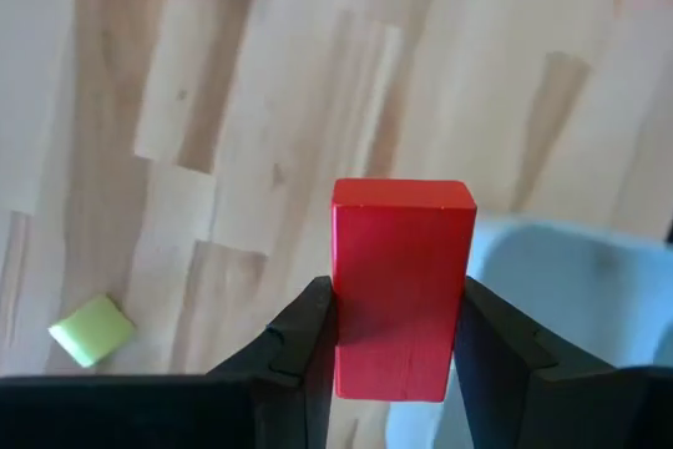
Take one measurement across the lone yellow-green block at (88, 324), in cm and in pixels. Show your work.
Physical size ≈ 3.2 cm
Edge pixels: (76, 308), (110, 353)
Size in pixels = √((110 − 76)² + (353 − 308)²) = 56 px
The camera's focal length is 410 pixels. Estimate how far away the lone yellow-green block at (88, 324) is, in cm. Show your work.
Depth = focal length × physical size / size in pixels = 410 × 3.2 / 56 = 23.4 cm
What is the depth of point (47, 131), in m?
0.221
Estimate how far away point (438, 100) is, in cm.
25.1
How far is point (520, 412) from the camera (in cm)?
6.4
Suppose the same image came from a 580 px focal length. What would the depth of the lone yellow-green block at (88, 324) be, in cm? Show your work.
Depth = focal length × physical size / size in pixels = 580 × 3.2 / 56 = 33.1 cm
